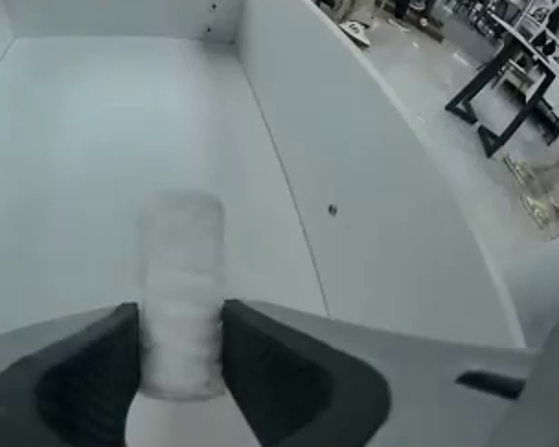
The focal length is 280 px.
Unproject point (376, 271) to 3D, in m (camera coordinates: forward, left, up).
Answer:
(0.160, -0.052, -0.026)

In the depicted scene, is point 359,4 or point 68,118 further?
point 359,4

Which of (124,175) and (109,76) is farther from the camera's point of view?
(109,76)

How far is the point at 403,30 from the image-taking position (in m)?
2.869

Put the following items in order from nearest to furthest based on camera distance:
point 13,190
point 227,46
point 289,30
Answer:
point 13,190 → point 289,30 → point 227,46

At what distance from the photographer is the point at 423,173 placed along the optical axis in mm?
129

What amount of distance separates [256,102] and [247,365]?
0.241 meters

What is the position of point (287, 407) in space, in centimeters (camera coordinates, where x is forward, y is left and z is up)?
(7.9, -0.5, -5.3)

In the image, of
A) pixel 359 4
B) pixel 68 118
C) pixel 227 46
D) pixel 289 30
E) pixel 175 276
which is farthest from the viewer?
pixel 359 4

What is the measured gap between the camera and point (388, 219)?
151mm

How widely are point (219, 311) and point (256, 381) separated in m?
0.028

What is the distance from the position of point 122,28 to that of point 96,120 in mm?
155

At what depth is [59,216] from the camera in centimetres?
14.1

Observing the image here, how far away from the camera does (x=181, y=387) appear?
0.316 feet

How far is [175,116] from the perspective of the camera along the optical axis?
216 mm

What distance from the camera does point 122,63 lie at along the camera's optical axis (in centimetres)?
22.2

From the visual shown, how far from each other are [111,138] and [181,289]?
6.03 inches

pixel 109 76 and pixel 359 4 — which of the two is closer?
pixel 109 76

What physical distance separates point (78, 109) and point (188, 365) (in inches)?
8.50

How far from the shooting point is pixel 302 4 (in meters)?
0.183

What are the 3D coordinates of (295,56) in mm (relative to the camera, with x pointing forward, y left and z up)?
(204, -20, 130)

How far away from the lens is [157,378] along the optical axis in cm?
9.4

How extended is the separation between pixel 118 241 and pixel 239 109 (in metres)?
0.169
